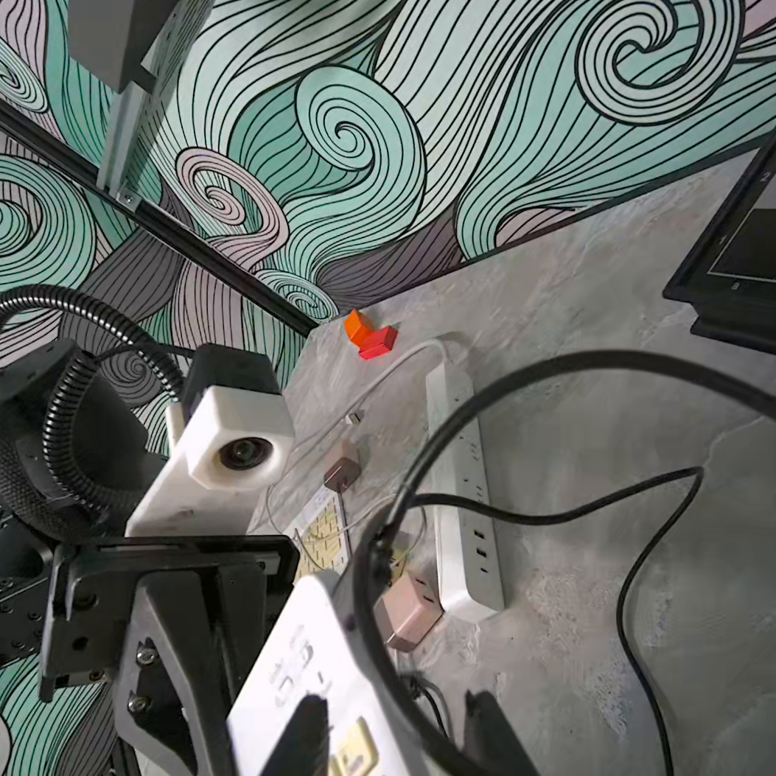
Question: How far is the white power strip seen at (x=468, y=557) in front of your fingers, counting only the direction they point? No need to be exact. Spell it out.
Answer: Eight inches

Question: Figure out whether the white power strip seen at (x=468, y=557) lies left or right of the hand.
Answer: Right

